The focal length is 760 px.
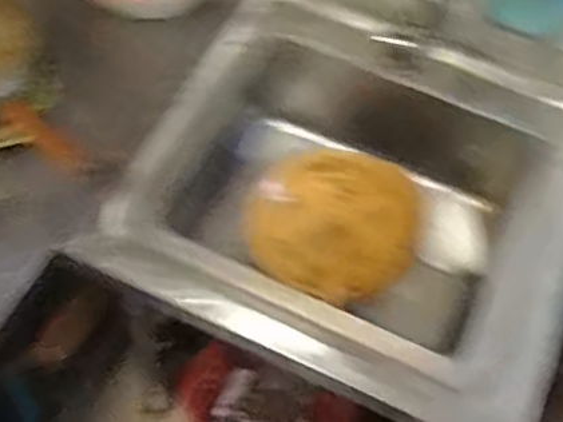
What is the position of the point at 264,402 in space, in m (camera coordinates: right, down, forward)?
(-0.029, 0.319, 1.259)

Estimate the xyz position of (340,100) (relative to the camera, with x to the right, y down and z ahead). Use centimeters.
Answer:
(7.8, -14.6, 100.2)

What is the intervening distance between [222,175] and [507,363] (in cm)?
38.1

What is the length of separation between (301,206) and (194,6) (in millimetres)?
280

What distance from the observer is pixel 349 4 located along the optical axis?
92.4 cm

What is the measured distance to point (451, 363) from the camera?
30.00 inches

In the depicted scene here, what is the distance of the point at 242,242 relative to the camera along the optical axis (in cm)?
90.7

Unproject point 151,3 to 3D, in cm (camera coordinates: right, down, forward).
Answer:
(-15.7, -25.2, 91.9)

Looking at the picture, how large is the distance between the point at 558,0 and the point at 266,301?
450mm

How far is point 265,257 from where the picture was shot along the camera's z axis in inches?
35.83

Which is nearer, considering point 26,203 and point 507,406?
point 507,406

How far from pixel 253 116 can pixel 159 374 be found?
61.3 cm

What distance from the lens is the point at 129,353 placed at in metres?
1.38

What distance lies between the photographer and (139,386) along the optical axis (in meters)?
1.39

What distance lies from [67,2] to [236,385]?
2.201ft

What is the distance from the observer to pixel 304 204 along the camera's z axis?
0.93 m

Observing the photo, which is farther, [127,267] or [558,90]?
[558,90]

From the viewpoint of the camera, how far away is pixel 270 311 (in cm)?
77.0

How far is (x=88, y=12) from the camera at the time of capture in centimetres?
90.4

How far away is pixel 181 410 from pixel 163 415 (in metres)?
0.03

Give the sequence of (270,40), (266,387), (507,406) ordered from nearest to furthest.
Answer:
1. (507,406)
2. (270,40)
3. (266,387)

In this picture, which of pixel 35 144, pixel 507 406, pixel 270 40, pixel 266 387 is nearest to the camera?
pixel 507 406

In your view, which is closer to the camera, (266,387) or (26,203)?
(26,203)
